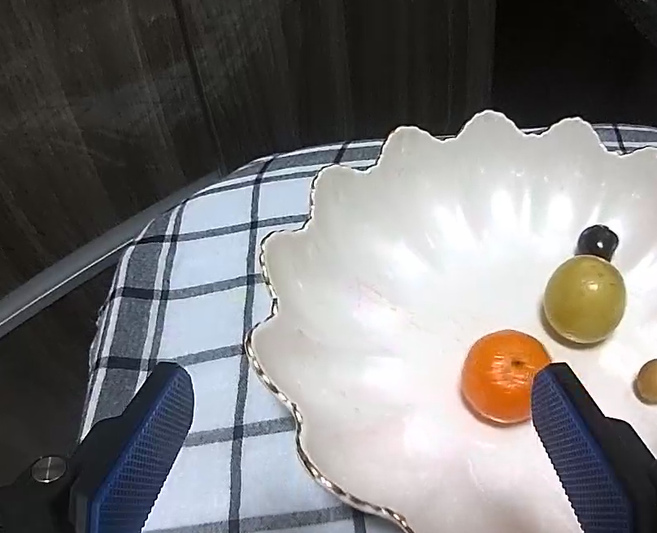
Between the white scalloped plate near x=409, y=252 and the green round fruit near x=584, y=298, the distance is 0.114 m.
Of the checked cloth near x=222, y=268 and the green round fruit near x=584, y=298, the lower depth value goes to the green round fruit.
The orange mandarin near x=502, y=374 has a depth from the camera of 0.219 m.
